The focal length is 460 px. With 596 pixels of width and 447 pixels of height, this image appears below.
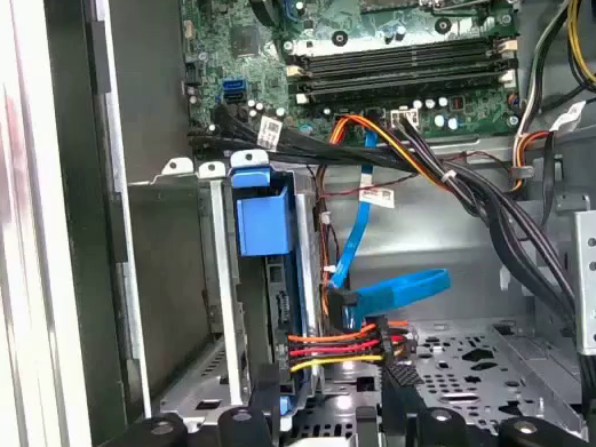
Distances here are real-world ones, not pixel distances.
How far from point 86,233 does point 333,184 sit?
0.655ft

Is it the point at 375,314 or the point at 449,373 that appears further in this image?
the point at 449,373

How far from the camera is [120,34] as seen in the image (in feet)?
0.801

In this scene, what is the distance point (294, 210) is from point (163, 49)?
0.554 feet

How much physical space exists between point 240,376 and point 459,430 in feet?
0.440

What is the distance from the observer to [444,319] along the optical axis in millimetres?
356

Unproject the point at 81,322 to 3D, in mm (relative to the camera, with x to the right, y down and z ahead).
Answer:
(-96, 44, 204)

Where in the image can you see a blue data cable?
[388,294]

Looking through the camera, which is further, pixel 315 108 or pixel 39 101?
pixel 39 101

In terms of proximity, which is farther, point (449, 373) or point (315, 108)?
point (315, 108)

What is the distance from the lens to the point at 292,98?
340 millimetres

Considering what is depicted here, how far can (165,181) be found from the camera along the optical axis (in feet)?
0.728

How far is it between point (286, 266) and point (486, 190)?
0.133 meters

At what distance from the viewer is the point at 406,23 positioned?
1.068 ft

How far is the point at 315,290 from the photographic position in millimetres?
224

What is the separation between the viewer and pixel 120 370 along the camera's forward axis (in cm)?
20.4

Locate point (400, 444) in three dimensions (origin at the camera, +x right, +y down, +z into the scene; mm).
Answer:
(27, 57, 119)

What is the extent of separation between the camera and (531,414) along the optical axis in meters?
0.226
